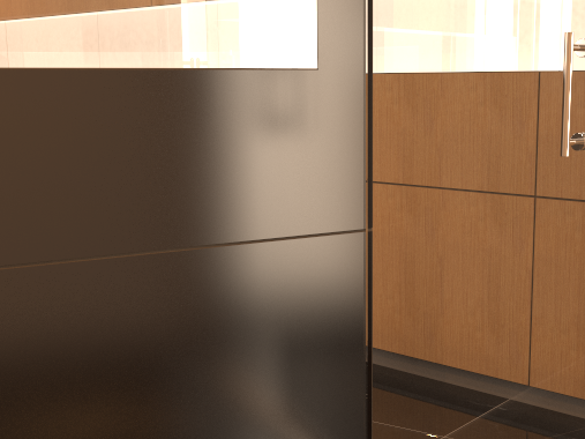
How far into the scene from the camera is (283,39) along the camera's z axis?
3143 mm

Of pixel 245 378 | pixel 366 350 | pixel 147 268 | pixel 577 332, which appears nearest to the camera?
pixel 577 332

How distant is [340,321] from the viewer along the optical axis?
336cm

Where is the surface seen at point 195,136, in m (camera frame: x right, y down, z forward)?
(-0.28, -0.24, 3.02)

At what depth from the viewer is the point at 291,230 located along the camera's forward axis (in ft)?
10.6

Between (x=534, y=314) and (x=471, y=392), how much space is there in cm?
36

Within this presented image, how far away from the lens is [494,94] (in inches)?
115

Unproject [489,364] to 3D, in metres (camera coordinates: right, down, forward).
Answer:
(0.59, 0.43, 3.03)

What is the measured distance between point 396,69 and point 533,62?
51 cm

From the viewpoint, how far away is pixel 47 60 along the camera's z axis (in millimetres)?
2783

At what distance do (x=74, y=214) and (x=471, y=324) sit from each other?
3.95 feet

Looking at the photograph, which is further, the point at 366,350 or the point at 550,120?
the point at 366,350

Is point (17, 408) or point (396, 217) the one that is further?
point (396, 217)

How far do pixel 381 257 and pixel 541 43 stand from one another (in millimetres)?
887

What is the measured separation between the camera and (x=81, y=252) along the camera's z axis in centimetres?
288

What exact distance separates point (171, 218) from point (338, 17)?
827 mm

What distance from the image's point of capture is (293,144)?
319 cm

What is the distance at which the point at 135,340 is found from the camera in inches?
118

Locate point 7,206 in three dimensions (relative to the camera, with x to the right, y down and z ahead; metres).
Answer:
(-0.75, -0.03, 2.76)

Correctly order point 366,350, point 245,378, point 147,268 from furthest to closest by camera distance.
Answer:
1. point 366,350
2. point 245,378
3. point 147,268

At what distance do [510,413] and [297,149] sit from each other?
103 cm

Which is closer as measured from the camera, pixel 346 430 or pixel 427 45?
pixel 427 45

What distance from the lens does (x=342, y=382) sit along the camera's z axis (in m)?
3.39
